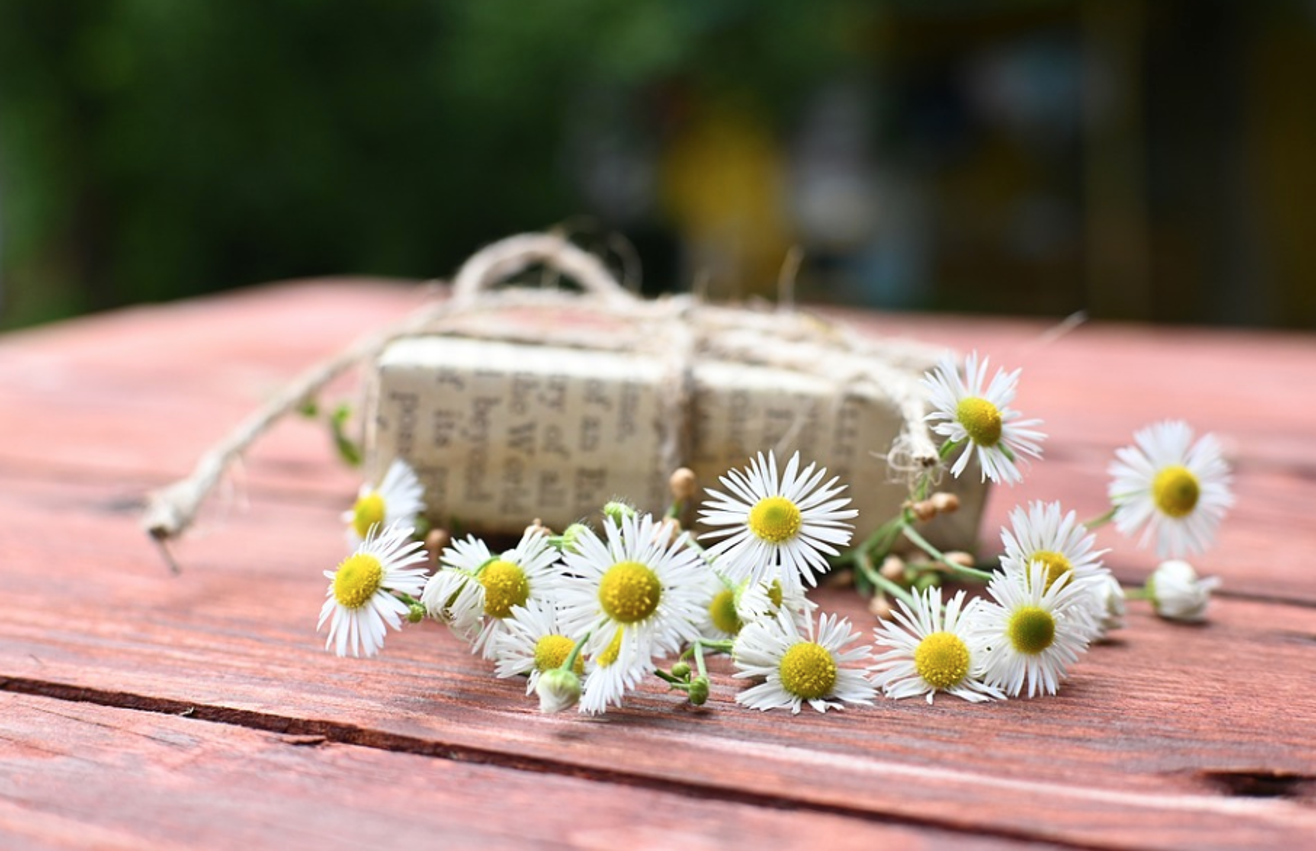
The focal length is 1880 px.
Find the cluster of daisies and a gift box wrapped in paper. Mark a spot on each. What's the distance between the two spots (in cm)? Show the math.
Cluster of daisies: at (770, 572), depth ≈ 23.0 cm
Gift box wrapped in paper: at (641, 404), depth ≈ 27.4 cm
Offset in the image plane ≈ 2.7 cm
Depth offset = 27.4 - 23.0 = 4.4 cm
Straight-line distance = √(offset in the image plane² + depth offset²) = √(2.7² + 4.4²) = 5.2 cm
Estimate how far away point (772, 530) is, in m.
0.234
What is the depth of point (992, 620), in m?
0.231
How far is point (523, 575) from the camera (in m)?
0.233
